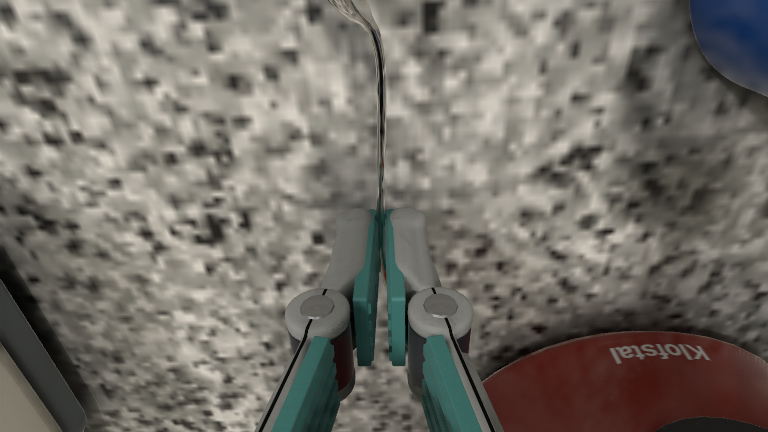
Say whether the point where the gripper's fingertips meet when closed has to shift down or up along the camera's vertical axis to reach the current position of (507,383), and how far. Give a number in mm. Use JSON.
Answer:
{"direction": "down", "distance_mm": 54}

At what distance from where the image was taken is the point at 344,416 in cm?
22.1

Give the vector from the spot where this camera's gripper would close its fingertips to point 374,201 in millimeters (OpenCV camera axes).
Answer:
(-3, -20, 22)

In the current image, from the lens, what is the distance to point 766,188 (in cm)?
15.3

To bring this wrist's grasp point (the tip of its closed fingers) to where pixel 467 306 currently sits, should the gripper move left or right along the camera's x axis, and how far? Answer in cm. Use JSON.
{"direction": "right", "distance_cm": 2.0}

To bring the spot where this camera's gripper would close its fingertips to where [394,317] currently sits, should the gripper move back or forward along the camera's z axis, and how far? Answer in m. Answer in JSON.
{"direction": "back", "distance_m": 0.029}

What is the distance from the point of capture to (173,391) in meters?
0.21

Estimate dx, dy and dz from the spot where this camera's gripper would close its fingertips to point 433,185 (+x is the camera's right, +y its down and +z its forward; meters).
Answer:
(0.018, -0.026, 0.018)

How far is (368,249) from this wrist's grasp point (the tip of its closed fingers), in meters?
0.01

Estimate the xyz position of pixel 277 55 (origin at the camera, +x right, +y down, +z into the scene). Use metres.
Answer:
(-0.032, -0.049, 0.132)

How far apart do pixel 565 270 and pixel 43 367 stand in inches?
8.60

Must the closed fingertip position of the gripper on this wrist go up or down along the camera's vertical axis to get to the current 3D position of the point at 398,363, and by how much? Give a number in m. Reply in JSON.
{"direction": "down", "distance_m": 0.024}

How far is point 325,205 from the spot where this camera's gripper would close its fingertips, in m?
0.04

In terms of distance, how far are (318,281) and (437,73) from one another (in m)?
0.09

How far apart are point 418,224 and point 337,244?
1.00 inches

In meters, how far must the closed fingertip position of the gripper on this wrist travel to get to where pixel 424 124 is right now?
0.05

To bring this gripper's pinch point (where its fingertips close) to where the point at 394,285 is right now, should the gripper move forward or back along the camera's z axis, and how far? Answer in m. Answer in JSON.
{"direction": "back", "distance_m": 0.028}

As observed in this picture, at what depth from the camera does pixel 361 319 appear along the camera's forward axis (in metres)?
0.11

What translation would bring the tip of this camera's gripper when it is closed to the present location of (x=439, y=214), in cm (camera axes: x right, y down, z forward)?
(2.1, -1.6, 2.4)

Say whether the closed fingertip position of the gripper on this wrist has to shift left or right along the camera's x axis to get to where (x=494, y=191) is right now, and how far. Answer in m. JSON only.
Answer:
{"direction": "right", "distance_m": 0.040}
